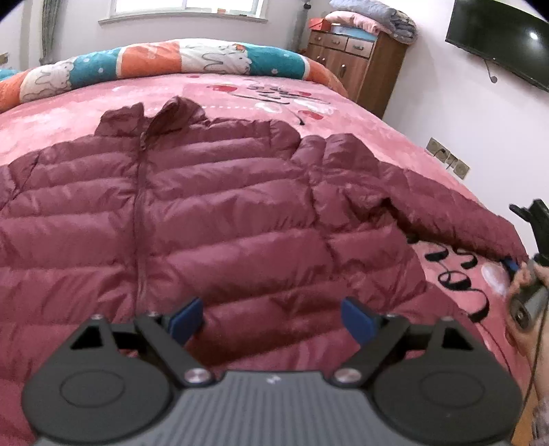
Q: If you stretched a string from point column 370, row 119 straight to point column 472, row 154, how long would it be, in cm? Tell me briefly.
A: Looks like 92.1 cm.
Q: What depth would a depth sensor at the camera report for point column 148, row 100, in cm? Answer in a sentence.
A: The depth is 46.4 cm.
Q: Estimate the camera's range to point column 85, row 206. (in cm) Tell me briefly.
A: Maybe 19.0 cm.
